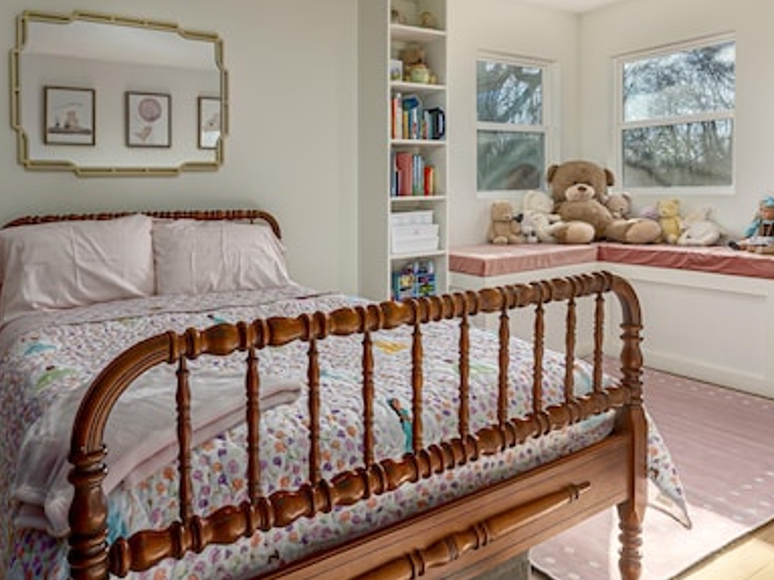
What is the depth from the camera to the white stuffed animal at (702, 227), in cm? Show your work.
Opposite edges: (679, 234), (722, 234)
Real size parallel to the image plane ≈ 27.1 cm
Size in pixels = 722 - 679 = 43 px
Focal length ≈ 680 px
Distance from the camera = focal length · real size / size in pixels = 680 · 27.1 / 43 = 428.6 cm
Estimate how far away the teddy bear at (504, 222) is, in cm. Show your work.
Opposite edges: (506, 200), (506, 245)
Real size parallel to the image plane ≈ 30.9 cm
Size in pixels = 245 - 200 = 45 px
Distance from the camera = focal length · real size / size in pixels = 680 · 30.9 / 45 = 466.9 cm
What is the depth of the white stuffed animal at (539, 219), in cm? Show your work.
Opposite edges: (538, 189), (538, 242)
Real size parallel to the image plane ≈ 36.4 cm
Size in pixels = 242 - 189 = 53 px
Distance from the camera = focal length · real size / size in pixels = 680 · 36.4 / 53 = 467.0 cm
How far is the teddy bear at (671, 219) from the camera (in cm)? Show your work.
Opposite edges: (667, 198), (672, 244)
Real size parallel to the image plane ≈ 30.0 cm
Size in pixels = √((672 - 667)² + (244 - 198)²) = 46 px
Distance from the camera = focal length · real size / size in pixels = 680 · 30.0 / 46 = 443.5 cm
